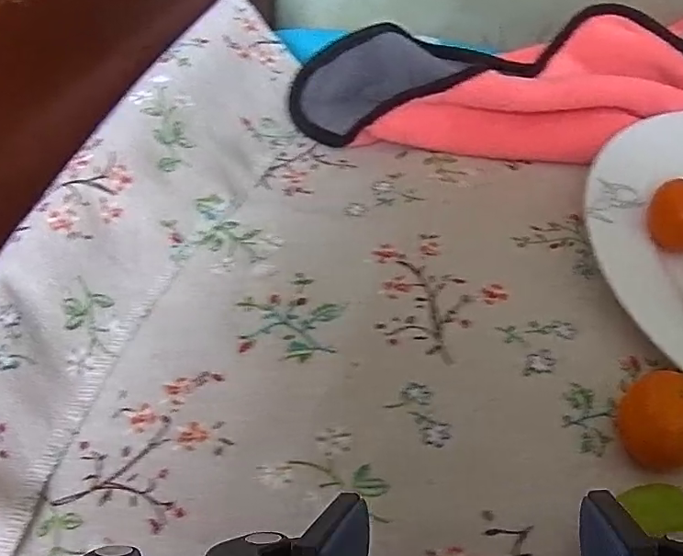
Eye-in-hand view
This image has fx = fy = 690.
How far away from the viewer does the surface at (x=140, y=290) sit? 26.3 centimeters
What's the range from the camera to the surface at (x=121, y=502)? 20.2 centimeters
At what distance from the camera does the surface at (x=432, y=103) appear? 30.3 centimeters
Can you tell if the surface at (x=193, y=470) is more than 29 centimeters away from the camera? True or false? false
